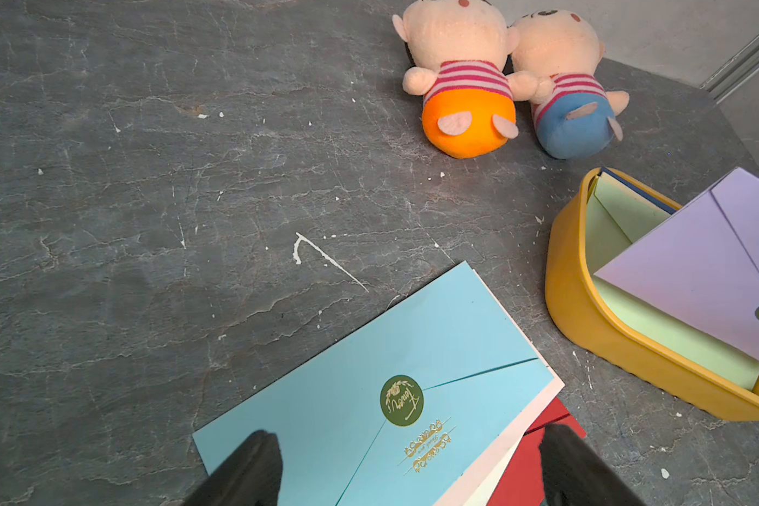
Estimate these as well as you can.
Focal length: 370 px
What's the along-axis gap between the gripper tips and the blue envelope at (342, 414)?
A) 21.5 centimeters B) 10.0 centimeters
B)
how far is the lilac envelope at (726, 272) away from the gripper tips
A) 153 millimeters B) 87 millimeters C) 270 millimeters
C)
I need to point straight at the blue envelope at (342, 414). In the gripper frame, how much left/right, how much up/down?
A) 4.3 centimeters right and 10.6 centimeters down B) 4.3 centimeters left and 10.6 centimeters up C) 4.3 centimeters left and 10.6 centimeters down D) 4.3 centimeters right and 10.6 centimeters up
C)
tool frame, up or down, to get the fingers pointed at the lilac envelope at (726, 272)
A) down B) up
A)
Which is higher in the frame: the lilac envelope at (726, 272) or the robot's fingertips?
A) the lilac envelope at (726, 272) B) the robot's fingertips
A)
